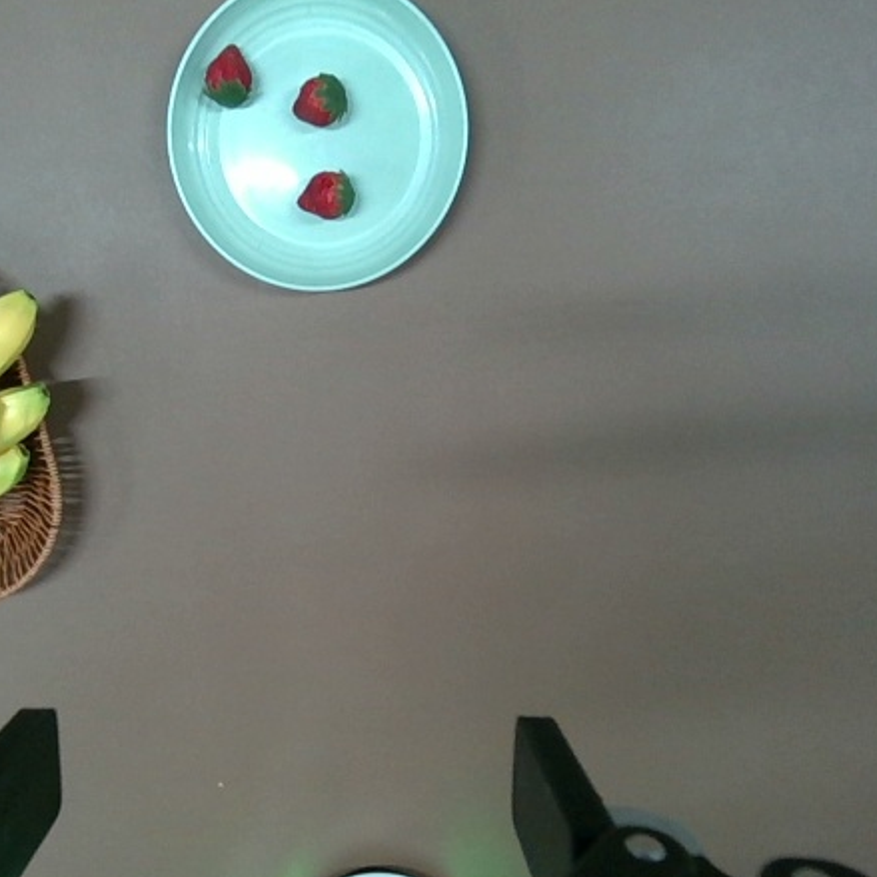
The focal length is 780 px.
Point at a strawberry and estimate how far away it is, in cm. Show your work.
Location: (230, 80)
Edges: (212, 61), (247, 96)
Size in pixels = sqrt((247 - 212)**2 + (96 - 61)**2) = 49 px
Real size ~ 3.1 cm
Distance = focal length * real size / size in pixels = 780 * 3.1 / 49 = 49.3 cm
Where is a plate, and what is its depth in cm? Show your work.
Location: (242, 164)
Edges: (168, 135), (468, 135)
Size in pixels = 468 - 168 = 300 px
Real size ~ 19.9 cm
Distance = focal length * real size / size in pixels = 780 * 19.9 / 300 = 51.7 cm
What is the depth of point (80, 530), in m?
0.623
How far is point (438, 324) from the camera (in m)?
0.562
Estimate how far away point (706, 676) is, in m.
0.630
